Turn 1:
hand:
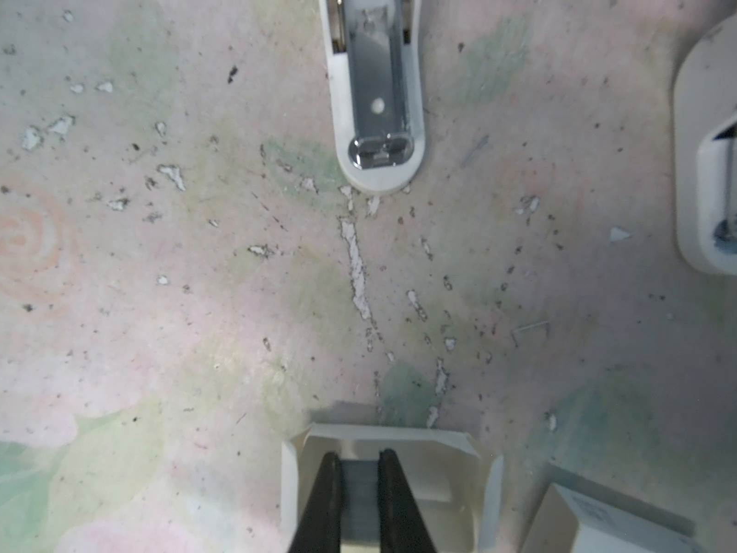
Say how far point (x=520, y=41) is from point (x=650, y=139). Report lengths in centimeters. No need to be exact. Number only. 5
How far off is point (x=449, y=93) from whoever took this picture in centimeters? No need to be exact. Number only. 10
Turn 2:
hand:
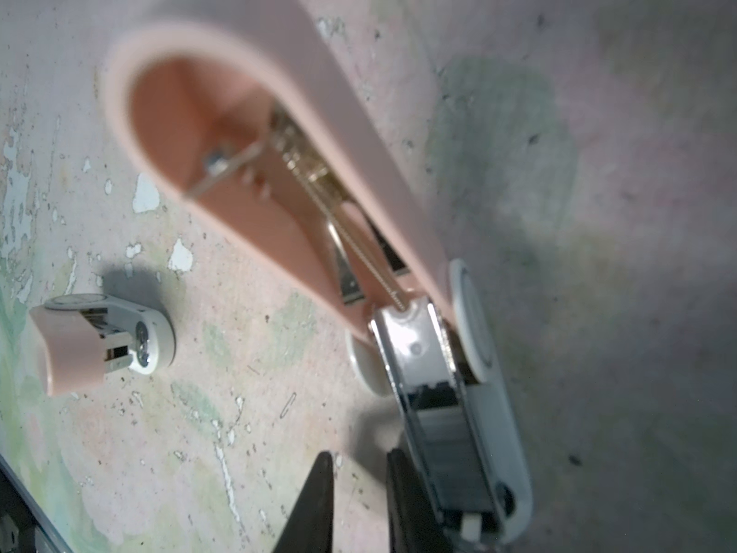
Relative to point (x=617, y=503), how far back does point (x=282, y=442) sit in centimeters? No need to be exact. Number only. 4
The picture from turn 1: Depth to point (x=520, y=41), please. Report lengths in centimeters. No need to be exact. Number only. 10
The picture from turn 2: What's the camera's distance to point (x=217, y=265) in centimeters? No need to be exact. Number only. 12
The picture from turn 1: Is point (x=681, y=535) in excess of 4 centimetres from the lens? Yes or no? Yes.
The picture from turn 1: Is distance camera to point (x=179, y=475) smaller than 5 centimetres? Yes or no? No.
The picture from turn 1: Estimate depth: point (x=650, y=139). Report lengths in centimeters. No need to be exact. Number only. 11
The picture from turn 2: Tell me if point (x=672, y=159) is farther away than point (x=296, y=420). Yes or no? No.
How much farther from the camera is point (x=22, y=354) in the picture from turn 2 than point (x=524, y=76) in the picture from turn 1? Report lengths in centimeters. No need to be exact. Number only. 11
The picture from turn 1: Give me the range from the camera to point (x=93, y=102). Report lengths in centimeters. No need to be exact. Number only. 10
